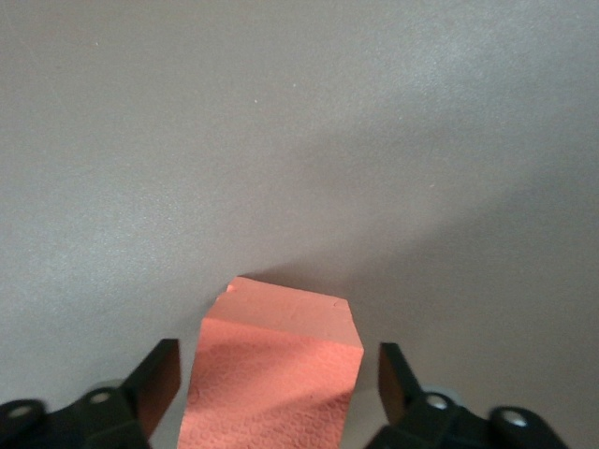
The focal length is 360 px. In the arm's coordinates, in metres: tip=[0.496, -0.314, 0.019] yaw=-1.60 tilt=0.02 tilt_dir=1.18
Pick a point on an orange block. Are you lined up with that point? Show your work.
Orange block: pixel (277, 375)
Spot straight below the gripper: (279, 365)
Gap right in the picture ≈ 0.003 m
Gap up in the picture ≈ 0.013 m, after correcting for the viewing angle (in raw pixels, the point is below the landing spot)
Picture right, in the arm's axes = (cos(yaw), sin(yaw)) = (cos(-1.60), sin(-1.60)) = (-0.029, -1.000)
Picture up, in the arm's axes = (-sin(yaw), cos(yaw)) = (1.000, -0.029)
Move = gap right × picture right + gap up × picture up = 0.003 × (-0.029, -1.000) + 0.013 × (1.000, -0.029) = (0.013, -0.003) m
New position = tip + move = (0.496, -0.314) + (0.013, -0.003) = (0.509, -0.317) m
Distance to move = √(0.013² + (-0.003)²) = 0.013 m
Lined up (within 0.02 m)? 0.013 < 0.02, so yes
